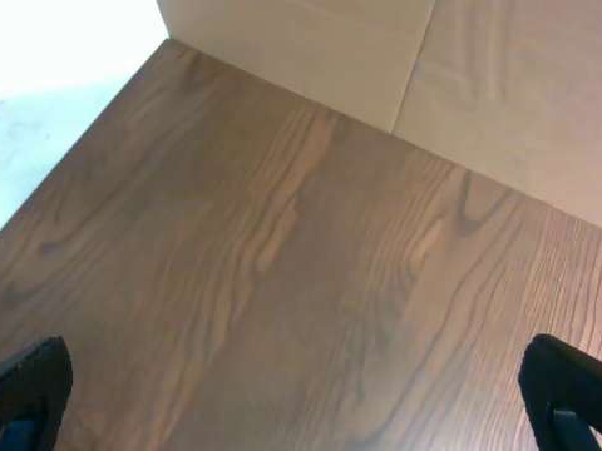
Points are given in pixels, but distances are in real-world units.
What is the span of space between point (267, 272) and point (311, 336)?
0.10 metres

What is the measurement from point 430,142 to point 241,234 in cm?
29.7

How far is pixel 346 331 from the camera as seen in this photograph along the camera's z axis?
508mm

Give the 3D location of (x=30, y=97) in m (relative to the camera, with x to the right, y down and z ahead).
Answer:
(-0.346, -0.165, 0.516)

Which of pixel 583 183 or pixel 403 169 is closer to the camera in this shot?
pixel 583 183

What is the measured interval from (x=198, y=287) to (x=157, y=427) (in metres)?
0.17

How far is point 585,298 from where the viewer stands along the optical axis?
0.52 metres

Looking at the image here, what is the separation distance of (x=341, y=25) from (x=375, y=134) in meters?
0.18

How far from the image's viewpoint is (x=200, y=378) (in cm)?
49.0

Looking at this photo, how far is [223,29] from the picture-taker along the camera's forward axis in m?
0.59

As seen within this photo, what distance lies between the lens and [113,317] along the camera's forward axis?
51.7cm

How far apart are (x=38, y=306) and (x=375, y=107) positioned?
525 mm

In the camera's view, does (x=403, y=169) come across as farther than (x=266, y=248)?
Yes

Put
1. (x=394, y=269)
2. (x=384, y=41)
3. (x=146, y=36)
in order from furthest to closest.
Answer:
(x=146, y=36)
(x=394, y=269)
(x=384, y=41)

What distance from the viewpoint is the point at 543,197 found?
55.8 centimetres

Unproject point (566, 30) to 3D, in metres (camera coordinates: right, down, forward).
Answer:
(0.235, -0.173, 0.356)

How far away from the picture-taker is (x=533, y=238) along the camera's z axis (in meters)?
0.55

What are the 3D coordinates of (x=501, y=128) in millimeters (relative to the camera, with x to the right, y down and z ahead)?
(244, -118, 492)

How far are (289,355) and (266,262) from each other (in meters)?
0.12

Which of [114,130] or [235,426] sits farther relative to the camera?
[114,130]

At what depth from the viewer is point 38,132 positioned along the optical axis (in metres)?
0.55

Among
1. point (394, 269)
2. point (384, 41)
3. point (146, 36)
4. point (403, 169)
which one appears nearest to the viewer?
point (384, 41)

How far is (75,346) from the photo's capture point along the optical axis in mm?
505
